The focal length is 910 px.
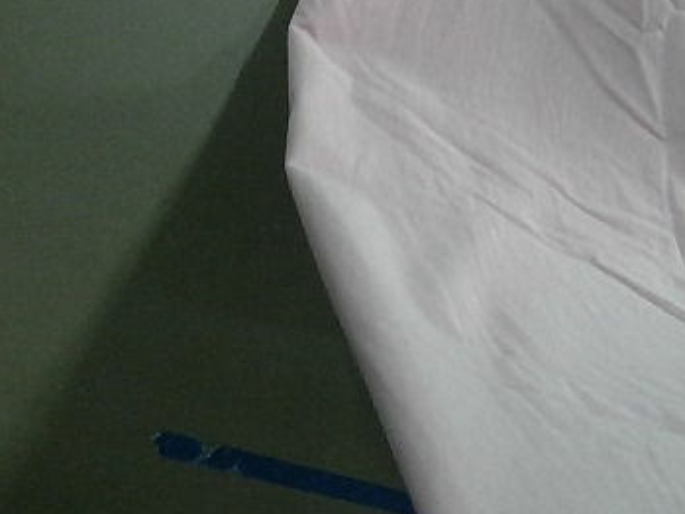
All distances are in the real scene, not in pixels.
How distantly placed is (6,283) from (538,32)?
0.256 meters

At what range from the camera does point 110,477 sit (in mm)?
376

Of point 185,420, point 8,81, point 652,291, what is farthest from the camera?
point 652,291

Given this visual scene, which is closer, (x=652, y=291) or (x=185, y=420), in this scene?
(x=185, y=420)

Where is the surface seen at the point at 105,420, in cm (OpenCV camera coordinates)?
(-9.4, 6.4, 37.4)

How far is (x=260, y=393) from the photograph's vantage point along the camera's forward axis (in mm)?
390

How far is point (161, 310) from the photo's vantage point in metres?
0.378

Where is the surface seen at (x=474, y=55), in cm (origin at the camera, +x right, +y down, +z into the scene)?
(6.0, -9.2, 41.1)

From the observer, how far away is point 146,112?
0.374 meters

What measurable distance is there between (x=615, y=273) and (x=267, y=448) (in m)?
0.176

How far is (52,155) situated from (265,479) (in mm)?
159

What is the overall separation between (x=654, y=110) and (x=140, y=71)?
24.5cm

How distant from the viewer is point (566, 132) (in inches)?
16.73

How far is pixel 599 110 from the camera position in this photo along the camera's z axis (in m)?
0.431

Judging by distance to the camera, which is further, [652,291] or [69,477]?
[652,291]

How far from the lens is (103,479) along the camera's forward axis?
0.375 metres

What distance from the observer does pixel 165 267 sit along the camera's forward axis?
14.87 inches

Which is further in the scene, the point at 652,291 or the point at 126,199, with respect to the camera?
the point at 652,291

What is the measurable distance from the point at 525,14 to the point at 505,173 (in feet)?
0.255

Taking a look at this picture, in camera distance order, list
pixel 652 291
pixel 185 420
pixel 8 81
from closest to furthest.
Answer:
pixel 8 81, pixel 185 420, pixel 652 291

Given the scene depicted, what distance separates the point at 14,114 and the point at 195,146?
0.069m

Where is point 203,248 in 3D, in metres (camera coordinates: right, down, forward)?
(-0.057, -0.004, 0.382)

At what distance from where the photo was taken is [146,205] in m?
0.375
